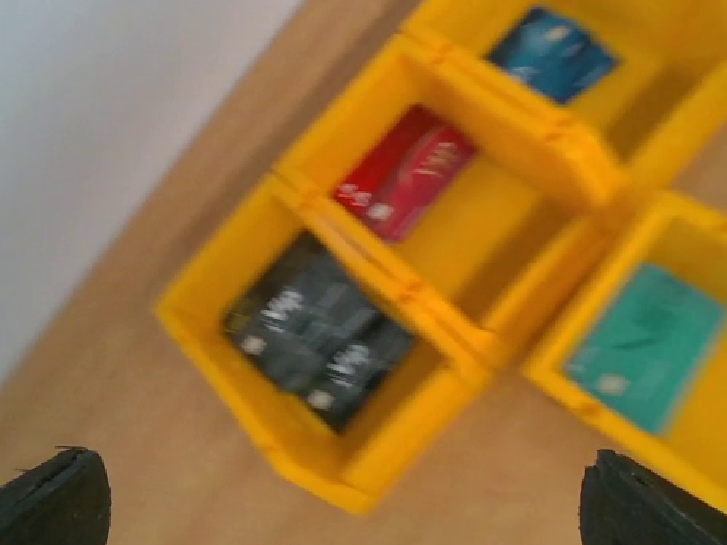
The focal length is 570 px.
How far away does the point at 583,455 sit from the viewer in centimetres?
34.3

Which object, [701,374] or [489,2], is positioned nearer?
[701,374]

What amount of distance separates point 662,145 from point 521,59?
0.126 m

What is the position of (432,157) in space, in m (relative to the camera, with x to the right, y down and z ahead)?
(0.047, -0.079, 0.397)

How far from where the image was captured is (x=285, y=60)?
48.3 cm

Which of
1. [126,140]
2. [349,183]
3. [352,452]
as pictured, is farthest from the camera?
[126,140]

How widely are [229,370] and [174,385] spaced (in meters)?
0.101

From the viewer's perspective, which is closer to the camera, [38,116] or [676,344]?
[676,344]

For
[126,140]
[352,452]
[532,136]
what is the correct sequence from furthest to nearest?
[126,140] > [352,452] > [532,136]

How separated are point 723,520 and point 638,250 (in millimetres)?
245

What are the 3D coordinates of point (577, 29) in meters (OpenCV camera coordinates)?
(0.150, -0.170, 0.408)

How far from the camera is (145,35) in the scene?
402 mm

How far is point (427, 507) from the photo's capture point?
0.359m

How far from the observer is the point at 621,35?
394mm

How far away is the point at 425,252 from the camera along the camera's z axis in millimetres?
399

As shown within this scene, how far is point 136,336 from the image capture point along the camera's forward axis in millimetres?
453

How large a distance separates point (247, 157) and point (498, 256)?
22.0 centimetres

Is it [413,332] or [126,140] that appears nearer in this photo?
[413,332]

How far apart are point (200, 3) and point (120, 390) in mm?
304

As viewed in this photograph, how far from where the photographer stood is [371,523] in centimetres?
36.6

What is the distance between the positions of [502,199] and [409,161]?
0.069m

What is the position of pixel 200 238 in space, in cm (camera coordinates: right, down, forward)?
(-13.3, -2.7, 46.0)

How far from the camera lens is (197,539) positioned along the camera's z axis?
395 mm
